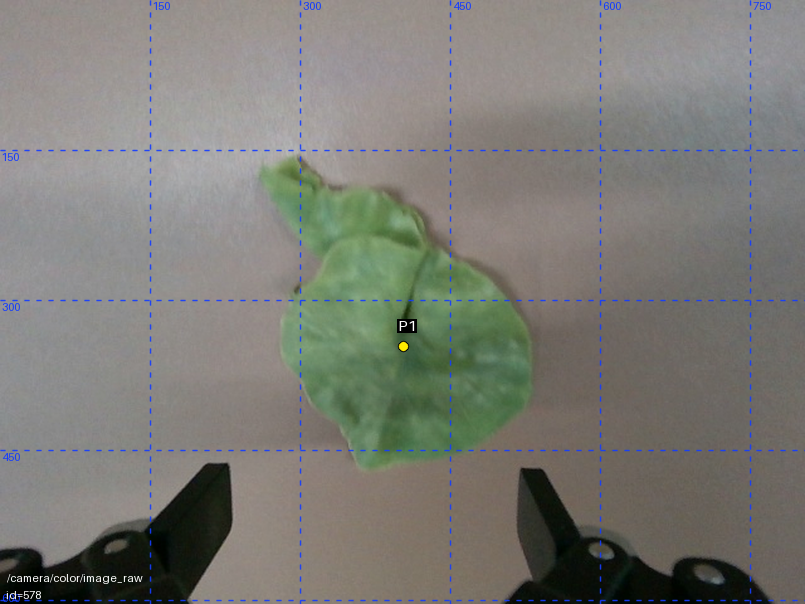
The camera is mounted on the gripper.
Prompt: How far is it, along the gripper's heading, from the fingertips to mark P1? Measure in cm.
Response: 4.9 cm

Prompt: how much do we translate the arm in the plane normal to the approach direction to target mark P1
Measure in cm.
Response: right 0.9 cm; up 4.1 cm

